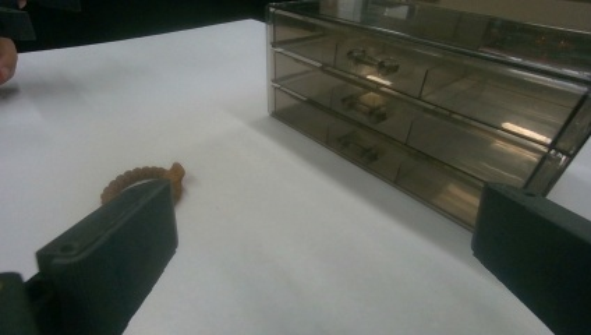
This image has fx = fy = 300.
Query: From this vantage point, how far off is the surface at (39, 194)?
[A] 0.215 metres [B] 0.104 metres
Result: A
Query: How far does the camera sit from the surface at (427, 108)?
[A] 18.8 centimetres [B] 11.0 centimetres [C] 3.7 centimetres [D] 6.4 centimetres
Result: A
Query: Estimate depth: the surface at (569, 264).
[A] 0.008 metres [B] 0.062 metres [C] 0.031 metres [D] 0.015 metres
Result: B
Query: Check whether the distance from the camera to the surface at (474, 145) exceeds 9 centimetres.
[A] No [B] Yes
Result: B
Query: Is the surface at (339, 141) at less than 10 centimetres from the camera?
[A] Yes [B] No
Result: B
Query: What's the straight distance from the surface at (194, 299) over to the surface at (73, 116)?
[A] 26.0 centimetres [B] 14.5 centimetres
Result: A
